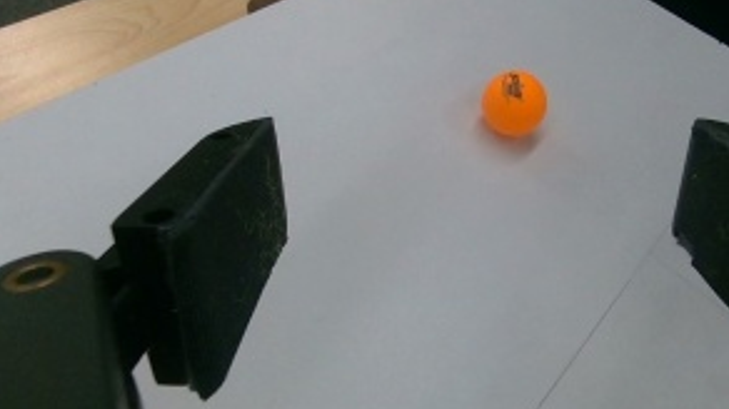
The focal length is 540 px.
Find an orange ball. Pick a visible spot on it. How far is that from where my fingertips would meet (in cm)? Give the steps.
Where the fingertips would meet: pixel (470, 176), depth: about 10.8 cm
Orange ball: pixel (515, 93), depth: about 31.9 cm
Ahead = object depth - fingertip depth = 31.9 - 10.8 = 21.1 cm
Right of the fingertips: about 3.6 cm
Down from the fingertips: about -5.8 cm
Straight-line distance = sqrt(ahead^2 + right^2 + down^2) = sqrt(21.1^2 + 3.6^2 + (-5.8)^2) = 22.2 cm
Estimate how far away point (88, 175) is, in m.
0.276
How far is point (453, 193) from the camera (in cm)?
31.4
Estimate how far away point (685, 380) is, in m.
0.272
